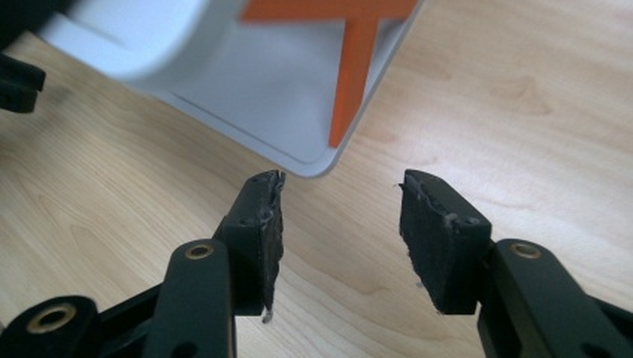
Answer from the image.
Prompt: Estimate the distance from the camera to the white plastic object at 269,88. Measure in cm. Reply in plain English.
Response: The depth is 26.4 cm.

